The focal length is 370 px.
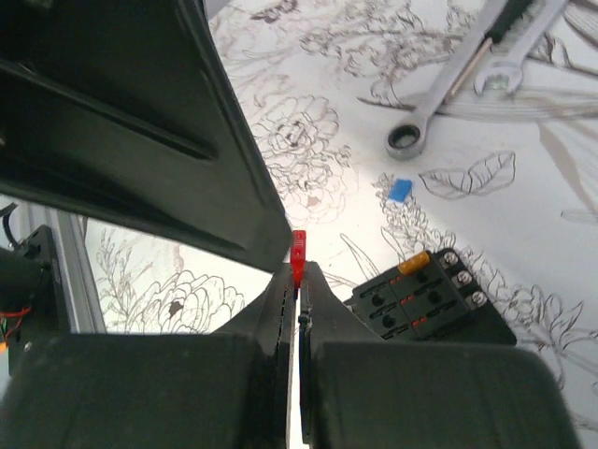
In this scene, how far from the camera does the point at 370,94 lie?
1.161 feet

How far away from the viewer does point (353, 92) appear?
1.200 ft

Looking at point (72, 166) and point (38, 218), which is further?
point (38, 218)

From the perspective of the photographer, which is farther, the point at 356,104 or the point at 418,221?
the point at 356,104

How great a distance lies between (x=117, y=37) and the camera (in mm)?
82

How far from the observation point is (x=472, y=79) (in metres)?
0.31

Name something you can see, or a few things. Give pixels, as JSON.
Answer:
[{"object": "red fuse", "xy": [297, 247]}]

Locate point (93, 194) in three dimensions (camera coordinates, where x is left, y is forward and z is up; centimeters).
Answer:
(5.0, 8.8, 0.8)

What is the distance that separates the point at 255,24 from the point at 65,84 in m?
0.52

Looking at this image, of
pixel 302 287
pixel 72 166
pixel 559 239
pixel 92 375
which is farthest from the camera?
pixel 559 239

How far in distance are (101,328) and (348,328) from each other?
35.3 cm

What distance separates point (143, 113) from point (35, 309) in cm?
41.7

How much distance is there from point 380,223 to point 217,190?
0.20 meters

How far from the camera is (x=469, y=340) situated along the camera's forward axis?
0.688ft

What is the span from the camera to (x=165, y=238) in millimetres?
94

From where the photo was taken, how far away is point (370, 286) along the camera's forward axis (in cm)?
23.6

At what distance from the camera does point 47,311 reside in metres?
0.39

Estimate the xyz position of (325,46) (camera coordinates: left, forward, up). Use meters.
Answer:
(-0.028, 0.427, 0.211)
